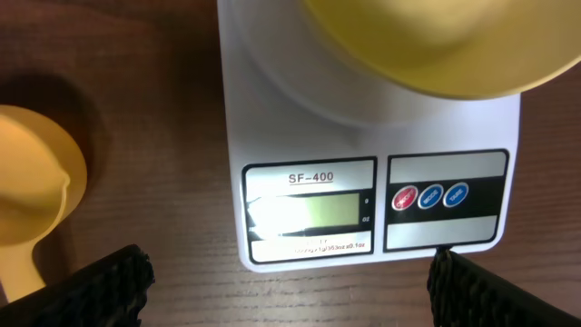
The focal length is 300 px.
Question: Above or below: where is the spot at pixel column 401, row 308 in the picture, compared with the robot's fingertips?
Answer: The spot at pixel column 401, row 308 appears below the robot's fingertips in the picture.

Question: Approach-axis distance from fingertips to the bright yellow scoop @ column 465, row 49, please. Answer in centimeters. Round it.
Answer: The axial distance from the jaws to the bright yellow scoop @ column 465, row 49 is 6 cm.

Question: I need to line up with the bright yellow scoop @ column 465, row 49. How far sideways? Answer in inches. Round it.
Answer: The left/right displacement of the bright yellow scoop @ column 465, row 49 relative to the tool tip is 3 in to the right.

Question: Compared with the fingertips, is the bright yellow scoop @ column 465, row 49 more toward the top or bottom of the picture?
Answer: The bright yellow scoop @ column 465, row 49 is nearer the top of the picture than the fingertips.

